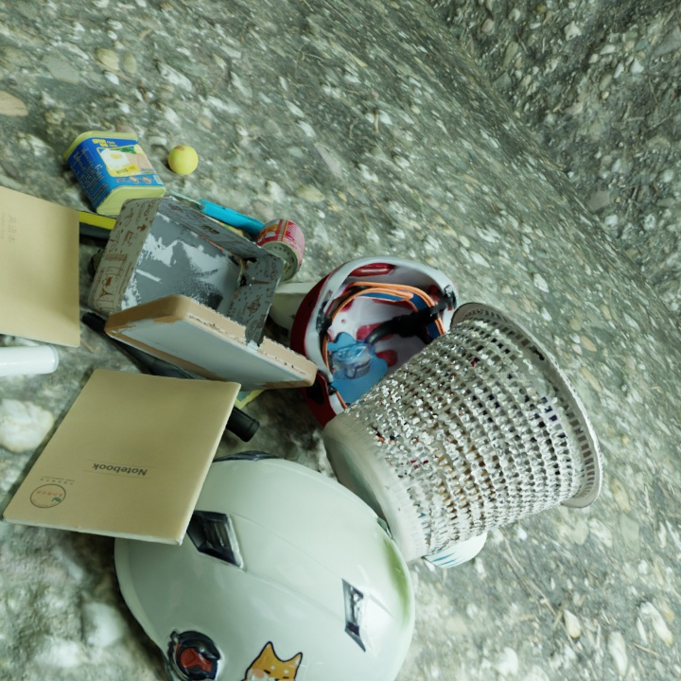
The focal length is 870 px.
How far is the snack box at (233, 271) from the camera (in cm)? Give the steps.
Edges: (178, 208), (249, 310)
Actual size ≈ 15.6 cm
Apparent size = √((249 − 178)² + (310 − 208)²) = 124 px
Depth = focal length × actual size ÷ apparent size = 870 × 15.6 ÷ 124 = 109.5 cm
